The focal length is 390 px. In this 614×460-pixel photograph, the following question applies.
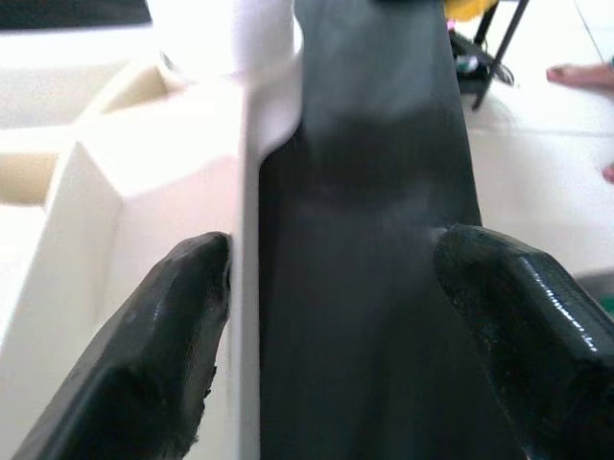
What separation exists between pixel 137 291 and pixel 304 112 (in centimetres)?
15.0

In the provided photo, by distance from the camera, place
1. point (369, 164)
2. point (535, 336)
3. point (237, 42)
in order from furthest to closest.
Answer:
point (369, 164)
point (237, 42)
point (535, 336)

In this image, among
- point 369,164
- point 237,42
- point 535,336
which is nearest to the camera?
point 535,336

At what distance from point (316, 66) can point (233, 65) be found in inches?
3.30

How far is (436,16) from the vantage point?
23.4 cm

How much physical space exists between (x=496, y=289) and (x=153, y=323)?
0.062m

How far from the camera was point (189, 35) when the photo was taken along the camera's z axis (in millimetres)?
136

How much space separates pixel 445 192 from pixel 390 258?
0.043 metres

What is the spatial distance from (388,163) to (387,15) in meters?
0.113

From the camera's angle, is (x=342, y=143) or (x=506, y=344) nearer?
(x=506, y=344)

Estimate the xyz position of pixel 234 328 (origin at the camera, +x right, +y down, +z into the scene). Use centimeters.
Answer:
(-2.1, 2.6, 10.1)

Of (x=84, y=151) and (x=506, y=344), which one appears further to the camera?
(x=84, y=151)

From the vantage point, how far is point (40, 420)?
5.6 centimetres

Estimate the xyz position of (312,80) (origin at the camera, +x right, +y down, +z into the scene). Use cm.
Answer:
(-0.1, -8.0, 21.2)

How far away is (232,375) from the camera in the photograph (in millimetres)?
98

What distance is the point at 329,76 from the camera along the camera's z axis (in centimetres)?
21.4

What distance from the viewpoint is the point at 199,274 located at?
7.8cm

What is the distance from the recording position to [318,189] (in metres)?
0.177

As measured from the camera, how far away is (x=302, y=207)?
6.77 inches

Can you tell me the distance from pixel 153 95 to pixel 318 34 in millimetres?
116

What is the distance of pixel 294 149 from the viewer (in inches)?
7.46

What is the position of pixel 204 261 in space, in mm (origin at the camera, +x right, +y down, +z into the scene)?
(-23, 7, 83)

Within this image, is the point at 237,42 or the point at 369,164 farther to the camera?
the point at 369,164
